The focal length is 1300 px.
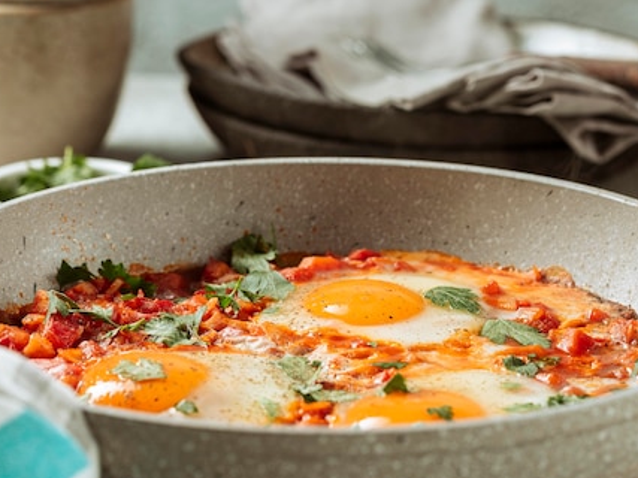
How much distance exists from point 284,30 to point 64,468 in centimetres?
270

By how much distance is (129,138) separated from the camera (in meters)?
4.25

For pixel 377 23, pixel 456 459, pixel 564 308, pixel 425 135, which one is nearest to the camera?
pixel 456 459

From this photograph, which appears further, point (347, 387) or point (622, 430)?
point (347, 387)

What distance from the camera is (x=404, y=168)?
2.53 m

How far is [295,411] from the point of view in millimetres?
1824

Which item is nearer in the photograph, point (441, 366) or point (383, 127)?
point (441, 366)

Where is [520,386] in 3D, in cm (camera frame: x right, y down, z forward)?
(30, 22, 194)

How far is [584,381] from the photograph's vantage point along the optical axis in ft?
6.57

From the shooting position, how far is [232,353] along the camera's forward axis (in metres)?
2.05

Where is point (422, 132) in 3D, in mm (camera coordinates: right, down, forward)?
(261, -271, 3303)

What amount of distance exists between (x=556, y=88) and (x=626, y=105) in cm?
22

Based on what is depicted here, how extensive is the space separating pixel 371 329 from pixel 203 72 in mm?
1612

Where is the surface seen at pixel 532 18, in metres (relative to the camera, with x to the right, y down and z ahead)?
(0.70, -0.72, 4.28)

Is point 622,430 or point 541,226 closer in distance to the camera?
point 622,430

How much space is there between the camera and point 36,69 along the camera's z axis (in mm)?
3588

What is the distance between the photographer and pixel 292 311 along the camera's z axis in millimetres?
2233

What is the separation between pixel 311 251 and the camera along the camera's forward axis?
2.55 meters

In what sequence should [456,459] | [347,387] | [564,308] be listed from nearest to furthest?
[456,459], [347,387], [564,308]

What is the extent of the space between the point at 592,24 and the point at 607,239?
9.51ft

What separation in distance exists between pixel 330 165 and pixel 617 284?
0.59 meters

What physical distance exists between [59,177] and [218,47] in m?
0.91

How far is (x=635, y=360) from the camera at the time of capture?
2070 millimetres
